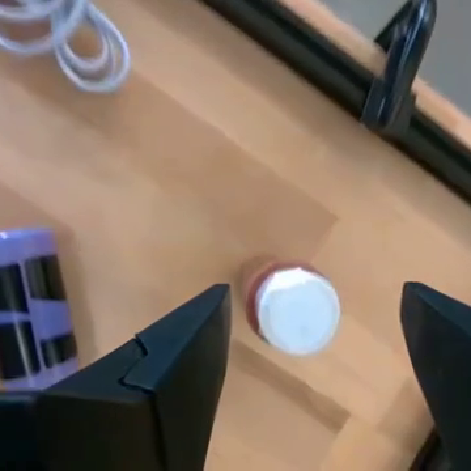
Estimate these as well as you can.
To put a marker next to the purple bottle located at [22, 300] on the side nearest the upright reddish-brown bottle located at [291, 310], should it go on the left or right of the purple bottle located at [22, 300] in the photo? Answer: right
If the purple bottle located at [22, 300] were pushed to the left in the image, would it end up nearer the photo's centre? Answer: no
